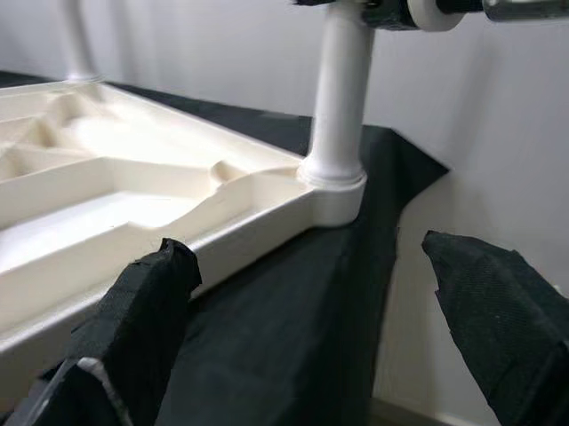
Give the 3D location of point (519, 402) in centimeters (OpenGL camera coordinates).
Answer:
(4.2, -3.5, -6.7)

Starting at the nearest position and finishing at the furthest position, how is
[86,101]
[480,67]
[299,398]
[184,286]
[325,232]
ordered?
1. [184,286]
2. [299,398]
3. [325,232]
4. [480,67]
5. [86,101]

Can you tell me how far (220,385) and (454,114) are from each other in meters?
0.473

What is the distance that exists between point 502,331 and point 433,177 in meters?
0.502

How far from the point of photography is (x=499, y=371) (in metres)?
0.073

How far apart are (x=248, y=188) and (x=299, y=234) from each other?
0.060 m

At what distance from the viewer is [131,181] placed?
33.6cm

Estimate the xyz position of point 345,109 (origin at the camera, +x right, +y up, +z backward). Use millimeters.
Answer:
(39, 74, -261)

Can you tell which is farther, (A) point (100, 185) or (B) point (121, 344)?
(A) point (100, 185)

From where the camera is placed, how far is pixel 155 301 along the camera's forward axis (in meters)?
0.076

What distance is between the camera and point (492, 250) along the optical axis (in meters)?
0.081

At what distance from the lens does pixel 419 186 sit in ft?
1.738

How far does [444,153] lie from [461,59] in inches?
5.05

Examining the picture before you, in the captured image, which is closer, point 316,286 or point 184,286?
point 184,286

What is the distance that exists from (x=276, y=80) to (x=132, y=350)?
58.1cm

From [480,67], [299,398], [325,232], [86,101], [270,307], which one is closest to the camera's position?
[299,398]

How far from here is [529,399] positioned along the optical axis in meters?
0.065

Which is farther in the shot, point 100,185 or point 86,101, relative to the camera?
point 86,101

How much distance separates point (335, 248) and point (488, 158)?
1.157ft

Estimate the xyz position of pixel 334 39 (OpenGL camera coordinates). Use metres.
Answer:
(0.029, 0.115, -0.239)

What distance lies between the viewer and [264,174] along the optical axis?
311mm

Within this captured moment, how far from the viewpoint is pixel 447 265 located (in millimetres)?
93

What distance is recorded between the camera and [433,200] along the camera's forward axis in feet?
1.877
